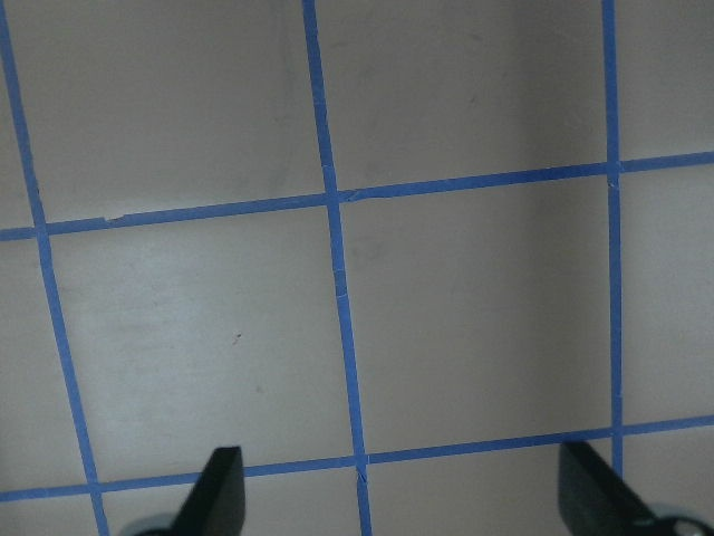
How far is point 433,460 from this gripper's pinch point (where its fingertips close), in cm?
34.6

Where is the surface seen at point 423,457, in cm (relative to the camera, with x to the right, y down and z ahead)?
(5.9, 17.4, 47.9)

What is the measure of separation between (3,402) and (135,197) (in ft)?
0.731

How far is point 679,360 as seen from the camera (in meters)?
0.468

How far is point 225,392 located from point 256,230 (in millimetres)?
148

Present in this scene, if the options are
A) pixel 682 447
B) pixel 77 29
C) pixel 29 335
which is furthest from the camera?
pixel 682 447

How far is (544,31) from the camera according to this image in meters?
0.418

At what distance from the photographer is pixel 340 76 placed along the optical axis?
0.421 m

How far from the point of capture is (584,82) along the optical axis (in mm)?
426

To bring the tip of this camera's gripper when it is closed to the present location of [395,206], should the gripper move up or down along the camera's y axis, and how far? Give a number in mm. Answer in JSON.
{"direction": "up", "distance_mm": 110}

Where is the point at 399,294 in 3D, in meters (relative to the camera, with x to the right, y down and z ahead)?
(0.035, 0.023, 0.453)

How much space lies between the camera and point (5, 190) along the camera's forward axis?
1.406 feet

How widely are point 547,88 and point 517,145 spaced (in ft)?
0.167

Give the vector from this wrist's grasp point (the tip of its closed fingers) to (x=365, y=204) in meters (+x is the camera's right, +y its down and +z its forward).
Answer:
(-0.007, -0.111, 0.278)

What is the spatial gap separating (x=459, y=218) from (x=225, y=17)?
0.249 m

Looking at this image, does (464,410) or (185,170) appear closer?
(185,170)

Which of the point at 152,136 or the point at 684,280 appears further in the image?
the point at 684,280

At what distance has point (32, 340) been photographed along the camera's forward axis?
45.1 centimetres

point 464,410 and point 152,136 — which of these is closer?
point 152,136

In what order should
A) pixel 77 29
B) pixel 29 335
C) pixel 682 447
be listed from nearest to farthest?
pixel 77 29 → pixel 29 335 → pixel 682 447

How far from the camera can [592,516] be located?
0.124 meters

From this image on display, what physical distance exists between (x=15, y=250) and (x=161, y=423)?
19.4 centimetres

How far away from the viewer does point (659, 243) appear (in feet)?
1.477

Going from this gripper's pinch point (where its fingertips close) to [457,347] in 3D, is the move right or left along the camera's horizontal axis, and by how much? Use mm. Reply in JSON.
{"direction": "right", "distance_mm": 76}

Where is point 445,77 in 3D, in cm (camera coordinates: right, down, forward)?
(7.0, -15.5, 42.3)

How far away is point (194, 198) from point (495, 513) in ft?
1.306

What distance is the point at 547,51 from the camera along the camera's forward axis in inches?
16.57
